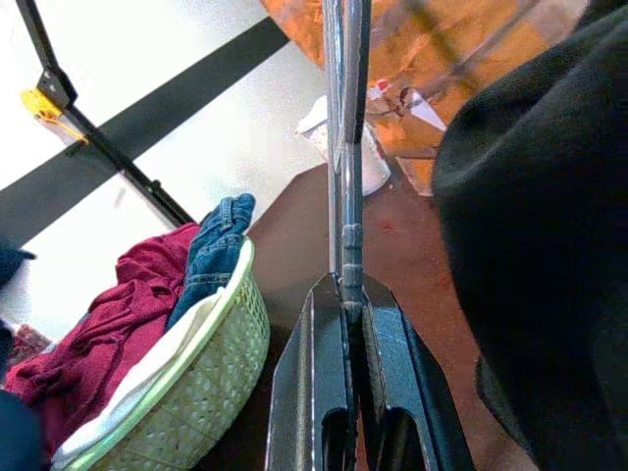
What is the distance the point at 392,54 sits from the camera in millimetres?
280

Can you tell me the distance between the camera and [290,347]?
0.260 feet

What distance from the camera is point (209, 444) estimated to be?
0.308 m

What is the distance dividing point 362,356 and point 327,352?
13 millimetres

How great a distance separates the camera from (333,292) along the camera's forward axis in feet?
0.298

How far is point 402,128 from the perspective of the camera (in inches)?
13.13

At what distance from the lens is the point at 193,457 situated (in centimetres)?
30.1

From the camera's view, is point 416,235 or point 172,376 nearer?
point 172,376

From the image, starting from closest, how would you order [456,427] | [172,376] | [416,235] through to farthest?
1. [456,427]
2. [172,376]
3. [416,235]

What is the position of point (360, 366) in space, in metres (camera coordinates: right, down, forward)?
(0.010, 0.029, 0.082)

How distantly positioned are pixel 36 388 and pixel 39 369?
3.7cm

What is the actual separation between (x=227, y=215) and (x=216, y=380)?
175 mm

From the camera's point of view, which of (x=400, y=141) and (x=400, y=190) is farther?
(x=400, y=190)

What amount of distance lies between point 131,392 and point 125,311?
5.10 inches

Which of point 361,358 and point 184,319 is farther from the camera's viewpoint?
point 184,319

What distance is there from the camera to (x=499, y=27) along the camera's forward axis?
0.261 metres

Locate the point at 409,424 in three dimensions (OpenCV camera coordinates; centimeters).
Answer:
(1.6, 3.1, 6.3)

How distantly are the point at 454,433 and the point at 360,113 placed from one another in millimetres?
64

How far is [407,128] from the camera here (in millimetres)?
330

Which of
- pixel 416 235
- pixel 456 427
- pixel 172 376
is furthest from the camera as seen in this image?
pixel 416 235

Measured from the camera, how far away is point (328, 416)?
6.3 cm

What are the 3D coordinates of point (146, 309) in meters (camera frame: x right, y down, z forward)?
(-0.151, 0.074, 0.363)

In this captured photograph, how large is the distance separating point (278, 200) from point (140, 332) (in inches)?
17.27
